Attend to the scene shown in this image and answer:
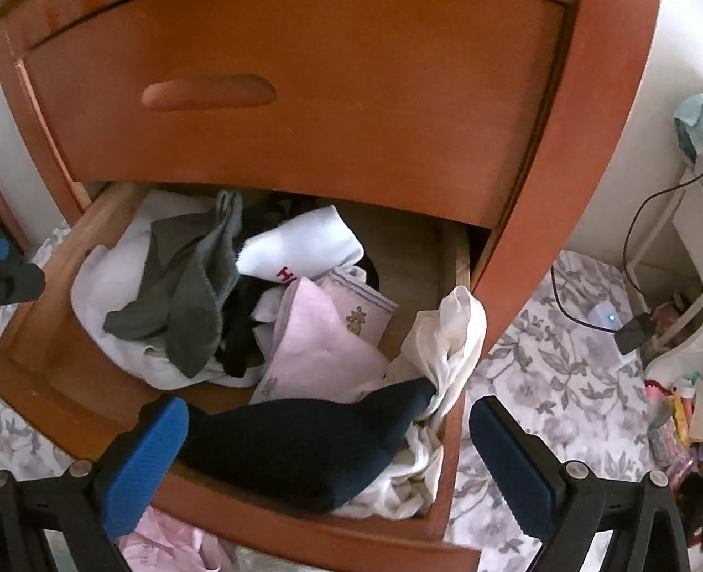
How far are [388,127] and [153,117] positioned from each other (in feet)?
0.511

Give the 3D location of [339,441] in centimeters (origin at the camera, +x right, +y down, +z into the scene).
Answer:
(-0.5, 7.2, 14.7)

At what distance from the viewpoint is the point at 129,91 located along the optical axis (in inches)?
6.44

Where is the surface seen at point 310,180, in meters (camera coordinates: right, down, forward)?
(-0.025, -0.067, 0.206)

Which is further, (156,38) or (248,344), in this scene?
(248,344)

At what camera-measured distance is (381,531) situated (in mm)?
120

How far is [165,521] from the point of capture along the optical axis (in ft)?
0.885

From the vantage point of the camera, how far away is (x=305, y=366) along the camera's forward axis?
0.211m

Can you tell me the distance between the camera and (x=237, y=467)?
0.135 m

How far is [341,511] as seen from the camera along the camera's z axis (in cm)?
12.9

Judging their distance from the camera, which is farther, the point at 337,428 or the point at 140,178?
the point at 140,178

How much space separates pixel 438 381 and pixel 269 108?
0.582 ft

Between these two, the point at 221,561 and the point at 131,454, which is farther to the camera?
the point at 221,561

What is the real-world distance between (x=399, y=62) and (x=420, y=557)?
0.707 ft

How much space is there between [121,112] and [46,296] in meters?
0.183

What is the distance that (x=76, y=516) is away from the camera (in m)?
0.041

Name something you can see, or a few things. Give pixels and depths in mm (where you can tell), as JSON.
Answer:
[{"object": "pink garment", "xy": [320, 344], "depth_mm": 209}, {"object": "navy garment", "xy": [309, 449], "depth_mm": 139}, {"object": "charger cable", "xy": [635, 338]}, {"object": "floral mat", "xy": [569, 349], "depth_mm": 450}]

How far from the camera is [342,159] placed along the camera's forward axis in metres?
0.190
